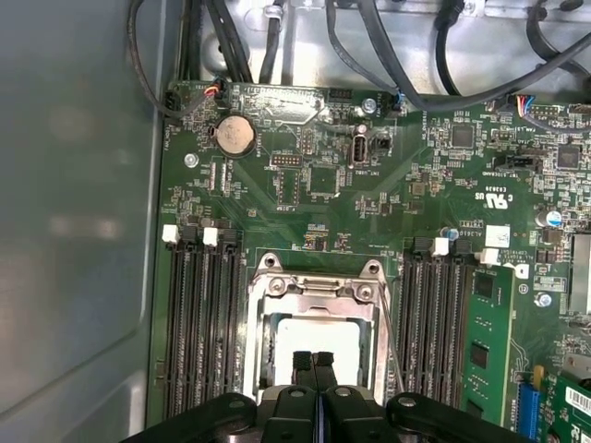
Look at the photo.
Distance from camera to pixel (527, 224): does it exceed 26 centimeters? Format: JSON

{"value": false}

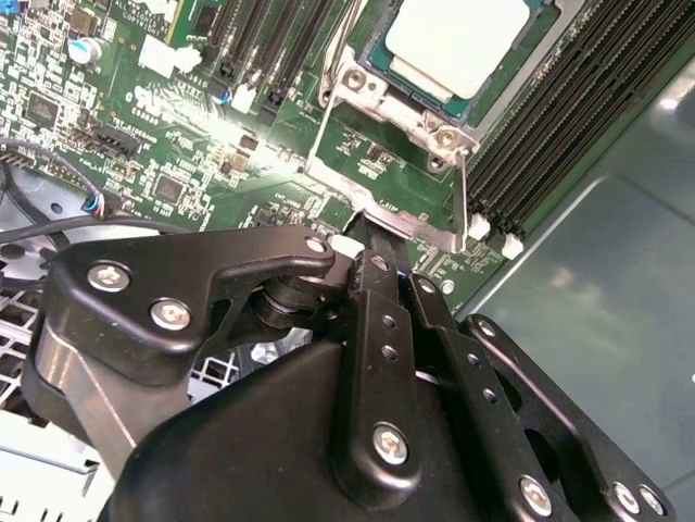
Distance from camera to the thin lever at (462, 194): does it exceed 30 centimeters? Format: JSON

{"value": false}

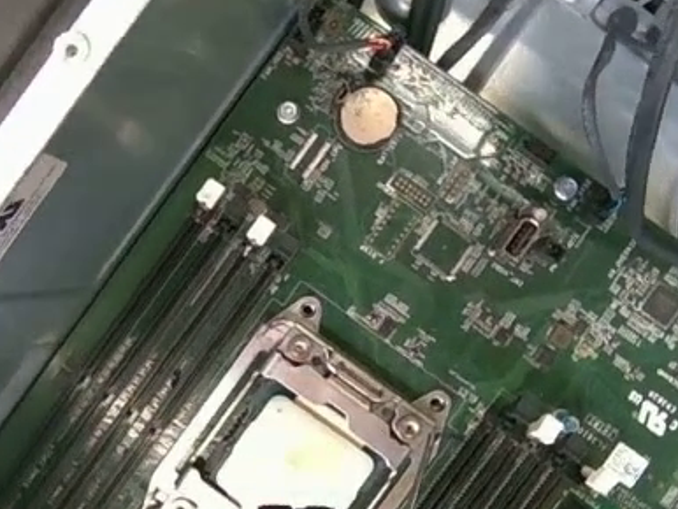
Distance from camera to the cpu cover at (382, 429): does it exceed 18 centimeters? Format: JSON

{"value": true}

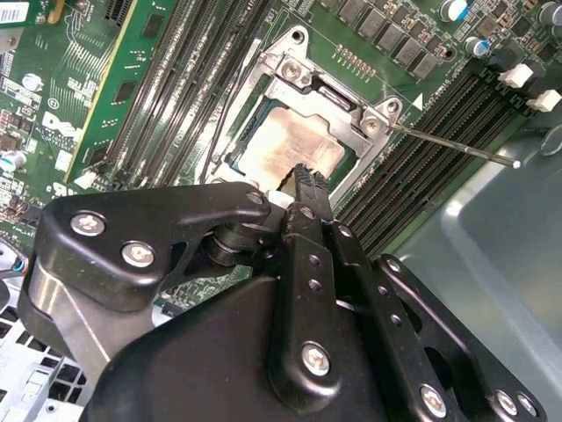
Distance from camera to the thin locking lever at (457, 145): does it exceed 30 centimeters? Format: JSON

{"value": false}

